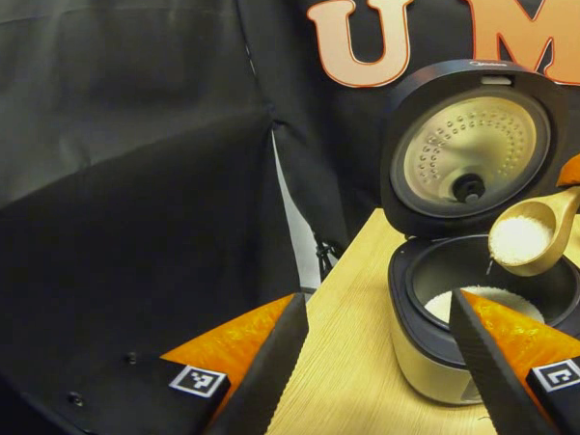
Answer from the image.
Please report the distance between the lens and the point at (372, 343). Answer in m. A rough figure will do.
Approx. 0.42 meters

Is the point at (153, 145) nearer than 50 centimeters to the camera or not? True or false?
False

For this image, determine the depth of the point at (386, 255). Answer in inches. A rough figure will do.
Approx. 25 inches

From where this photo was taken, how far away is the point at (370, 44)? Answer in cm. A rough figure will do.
Approx. 69 centimeters

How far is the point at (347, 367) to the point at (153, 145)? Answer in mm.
Approx. 648 millimeters

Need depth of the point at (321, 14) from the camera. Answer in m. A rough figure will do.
Approx. 0.71 meters

